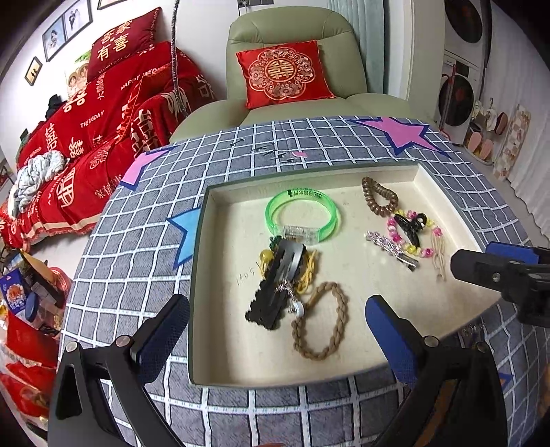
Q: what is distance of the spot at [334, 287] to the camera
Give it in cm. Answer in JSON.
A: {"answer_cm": 17.3}
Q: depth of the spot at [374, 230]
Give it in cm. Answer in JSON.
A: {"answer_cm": 21.2}
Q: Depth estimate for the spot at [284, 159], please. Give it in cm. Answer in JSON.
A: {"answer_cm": 31.9}
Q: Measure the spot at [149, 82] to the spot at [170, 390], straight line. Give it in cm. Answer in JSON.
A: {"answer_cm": 108.8}
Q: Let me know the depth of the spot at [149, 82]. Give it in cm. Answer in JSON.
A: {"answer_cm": 63.9}
